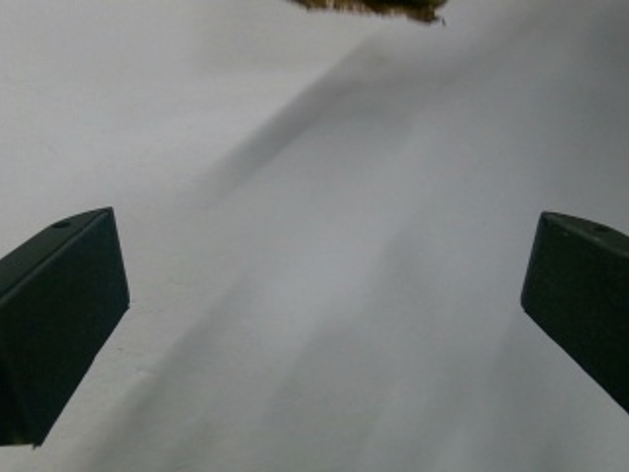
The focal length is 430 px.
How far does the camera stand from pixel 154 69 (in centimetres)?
18.8

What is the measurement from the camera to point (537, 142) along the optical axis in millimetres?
183

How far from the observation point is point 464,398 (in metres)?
0.12

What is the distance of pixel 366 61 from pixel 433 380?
0.15 m

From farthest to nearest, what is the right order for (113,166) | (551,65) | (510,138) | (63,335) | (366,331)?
(551,65)
(510,138)
(113,166)
(366,331)
(63,335)

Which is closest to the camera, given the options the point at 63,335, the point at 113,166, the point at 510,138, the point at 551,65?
the point at 63,335

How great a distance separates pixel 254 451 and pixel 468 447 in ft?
0.19

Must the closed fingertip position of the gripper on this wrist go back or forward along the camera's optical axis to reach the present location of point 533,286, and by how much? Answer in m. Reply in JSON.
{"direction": "back", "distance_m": 0.030}

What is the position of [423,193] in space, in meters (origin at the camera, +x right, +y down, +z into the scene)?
(0.041, -0.016, 0.162)

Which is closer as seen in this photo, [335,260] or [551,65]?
[335,260]

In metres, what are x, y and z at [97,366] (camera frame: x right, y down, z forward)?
(-0.062, 0.037, 0.118)

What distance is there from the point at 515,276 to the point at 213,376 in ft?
0.34

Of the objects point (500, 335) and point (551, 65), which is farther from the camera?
point (551, 65)

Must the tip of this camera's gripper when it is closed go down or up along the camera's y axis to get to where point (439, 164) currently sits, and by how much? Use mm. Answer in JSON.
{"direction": "up", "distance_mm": 30}

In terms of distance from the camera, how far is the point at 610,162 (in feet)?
0.59

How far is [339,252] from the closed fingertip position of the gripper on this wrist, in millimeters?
34

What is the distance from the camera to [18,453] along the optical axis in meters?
0.10

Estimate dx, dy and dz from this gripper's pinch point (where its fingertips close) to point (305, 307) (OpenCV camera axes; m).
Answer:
(-0.008, 0.020, 0.021)

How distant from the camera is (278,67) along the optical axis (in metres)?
0.20

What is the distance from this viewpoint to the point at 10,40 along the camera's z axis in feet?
0.63

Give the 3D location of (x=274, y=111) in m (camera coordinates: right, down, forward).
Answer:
(-0.017, -0.053, 0.179)

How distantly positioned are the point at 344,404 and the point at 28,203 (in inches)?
4.96

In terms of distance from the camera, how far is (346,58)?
8.00 inches

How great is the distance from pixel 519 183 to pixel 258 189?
10.2cm

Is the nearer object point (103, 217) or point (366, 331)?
point (103, 217)

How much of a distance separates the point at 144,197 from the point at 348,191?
74 mm

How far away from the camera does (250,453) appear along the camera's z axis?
0.360 feet
